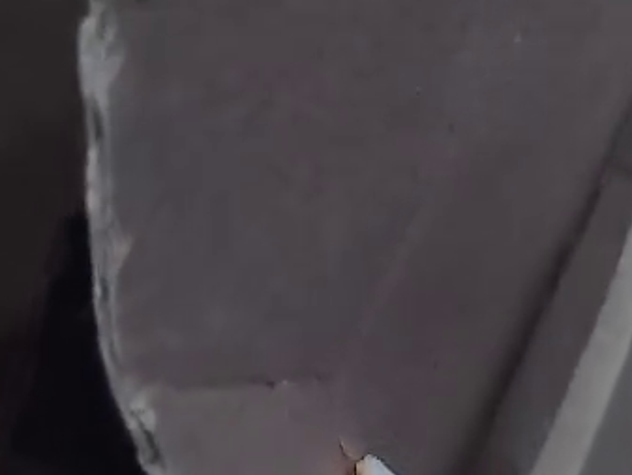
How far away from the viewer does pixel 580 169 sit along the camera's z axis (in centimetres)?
13.8

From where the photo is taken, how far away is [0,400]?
0.265m

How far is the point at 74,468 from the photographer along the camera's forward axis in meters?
0.233

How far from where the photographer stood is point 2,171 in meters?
0.250

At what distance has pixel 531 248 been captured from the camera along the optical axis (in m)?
0.137

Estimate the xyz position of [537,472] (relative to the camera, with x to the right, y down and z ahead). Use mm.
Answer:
(28, 30, 127)

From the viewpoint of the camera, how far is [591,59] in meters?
0.129

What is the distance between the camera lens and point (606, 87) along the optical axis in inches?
5.28

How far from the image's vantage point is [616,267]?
132mm

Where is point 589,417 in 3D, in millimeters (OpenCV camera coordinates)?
(35, 23, 127)

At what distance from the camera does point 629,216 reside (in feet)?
0.441
